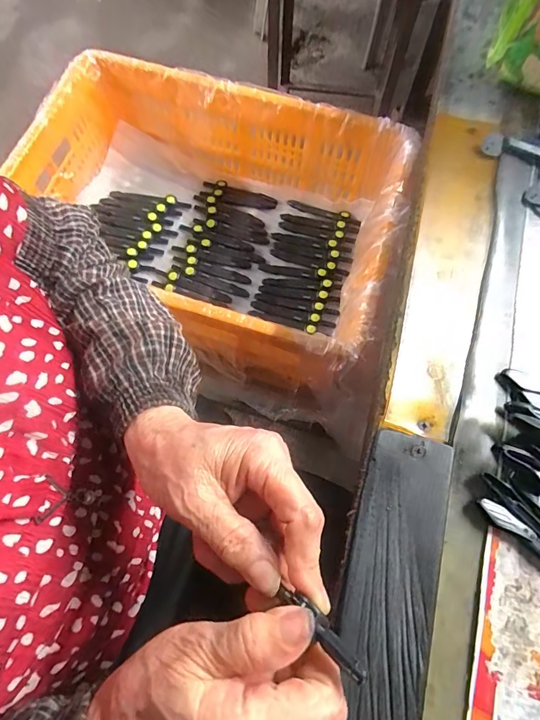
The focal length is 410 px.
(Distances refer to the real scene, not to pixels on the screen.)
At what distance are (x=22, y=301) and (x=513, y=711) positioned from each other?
0.365m

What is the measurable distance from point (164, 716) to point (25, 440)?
0.156m

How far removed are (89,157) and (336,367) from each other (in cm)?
54.6

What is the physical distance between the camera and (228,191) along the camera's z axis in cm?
75.2

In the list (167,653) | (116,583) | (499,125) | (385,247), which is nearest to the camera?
(167,653)

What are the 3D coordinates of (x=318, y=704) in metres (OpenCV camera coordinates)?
(0.019, 0.138, 0.162)

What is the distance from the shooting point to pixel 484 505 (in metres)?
0.249

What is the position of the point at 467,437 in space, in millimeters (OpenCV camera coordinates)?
(128, 51, 269)

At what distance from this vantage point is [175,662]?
175 millimetres

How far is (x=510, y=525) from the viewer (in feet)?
0.800

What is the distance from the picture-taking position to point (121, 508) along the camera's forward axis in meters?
0.312

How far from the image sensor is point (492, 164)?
35.6 cm

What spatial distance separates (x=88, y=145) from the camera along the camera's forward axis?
672mm

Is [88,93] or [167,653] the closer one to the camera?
[167,653]

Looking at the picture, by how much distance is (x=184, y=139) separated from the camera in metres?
0.705

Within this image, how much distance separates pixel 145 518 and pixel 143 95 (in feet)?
2.106

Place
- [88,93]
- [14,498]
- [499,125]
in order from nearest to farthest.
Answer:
[14,498] < [499,125] < [88,93]

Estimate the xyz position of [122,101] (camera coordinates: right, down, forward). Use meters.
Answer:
(-0.238, -0.415, 0.677)

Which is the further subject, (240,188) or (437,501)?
(240,188)

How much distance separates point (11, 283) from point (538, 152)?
1.359 ft

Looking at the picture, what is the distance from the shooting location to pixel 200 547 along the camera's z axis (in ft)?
0.718

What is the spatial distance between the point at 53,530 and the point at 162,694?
0.401ft
